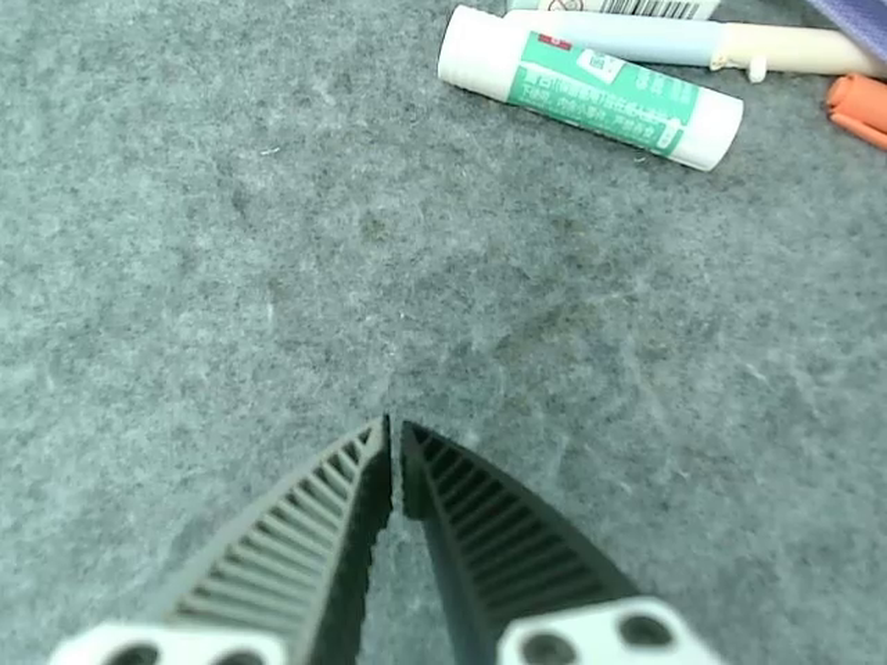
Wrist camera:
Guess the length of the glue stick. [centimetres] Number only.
8.1
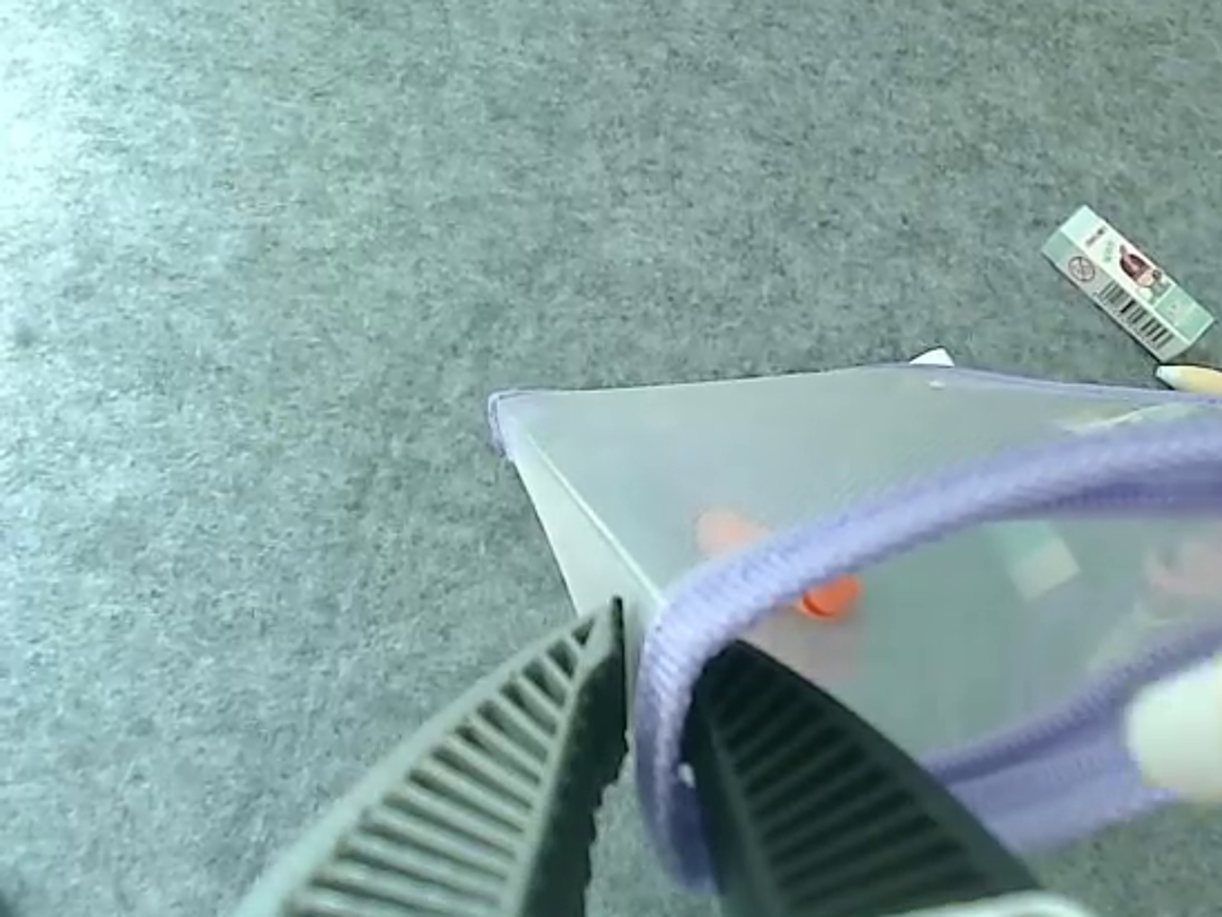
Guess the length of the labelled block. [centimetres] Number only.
6.1
